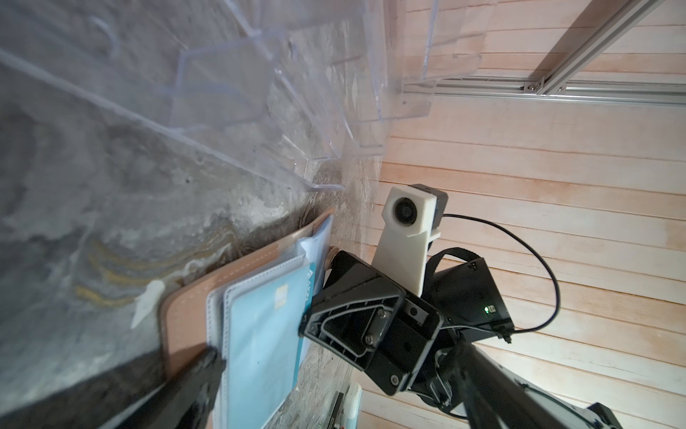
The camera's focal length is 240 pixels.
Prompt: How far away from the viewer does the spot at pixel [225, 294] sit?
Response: about 94 millimeters

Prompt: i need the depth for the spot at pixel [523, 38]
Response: about 493 millimeters

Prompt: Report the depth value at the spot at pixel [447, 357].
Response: about 225 millimeters

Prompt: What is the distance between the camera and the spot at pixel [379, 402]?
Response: about 741 millimeters

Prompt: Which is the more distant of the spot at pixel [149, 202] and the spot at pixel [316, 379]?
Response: the spot at pixel [316, 379]

